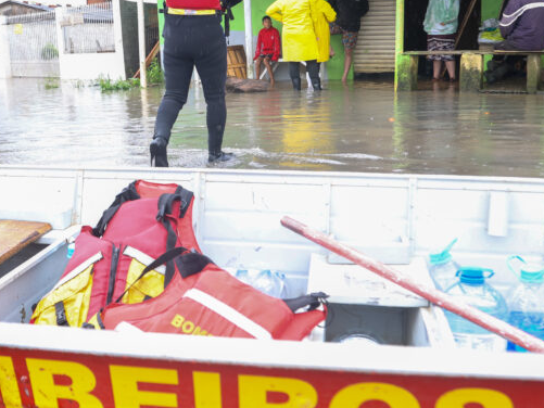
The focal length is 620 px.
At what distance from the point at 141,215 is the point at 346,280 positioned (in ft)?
3.10

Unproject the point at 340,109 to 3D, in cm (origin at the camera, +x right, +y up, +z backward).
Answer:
(96, 136, -897)

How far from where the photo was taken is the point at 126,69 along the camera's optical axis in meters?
16.7

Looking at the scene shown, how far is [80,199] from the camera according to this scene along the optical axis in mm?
3306

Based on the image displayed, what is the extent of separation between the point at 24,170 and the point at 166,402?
7.44 feet

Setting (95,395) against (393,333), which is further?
(393,333)

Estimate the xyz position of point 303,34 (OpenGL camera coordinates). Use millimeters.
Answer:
(535, 2938, -10709)

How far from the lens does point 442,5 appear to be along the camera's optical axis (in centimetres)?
1093

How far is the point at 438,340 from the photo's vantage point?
7.32 ft

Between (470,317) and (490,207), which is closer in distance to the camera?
(470,317)

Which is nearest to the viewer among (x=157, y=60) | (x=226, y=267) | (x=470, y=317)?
(x=470, y=317)

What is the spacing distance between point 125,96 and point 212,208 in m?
10.5

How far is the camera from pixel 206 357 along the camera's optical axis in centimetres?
142

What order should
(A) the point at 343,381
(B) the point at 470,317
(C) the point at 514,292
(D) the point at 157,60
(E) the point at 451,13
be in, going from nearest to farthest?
(A) the point at 343,381 < (B) the point at 470,317 < (C) the point at 514,292 < (E) the point at 451,13 < (D) the point at 157,60

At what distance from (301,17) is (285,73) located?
10.6 feet

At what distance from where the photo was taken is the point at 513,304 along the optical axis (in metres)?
2.51

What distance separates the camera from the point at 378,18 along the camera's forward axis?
1317 cm

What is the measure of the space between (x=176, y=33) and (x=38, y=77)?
19608mm

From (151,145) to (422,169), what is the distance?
218cm

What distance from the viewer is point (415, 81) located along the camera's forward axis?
1123 cm

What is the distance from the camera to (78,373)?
1.50 meters

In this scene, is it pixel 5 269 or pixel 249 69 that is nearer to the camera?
pixel 5 269

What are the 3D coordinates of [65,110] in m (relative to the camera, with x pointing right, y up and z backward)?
(-3.68, 1.68, -10.68)
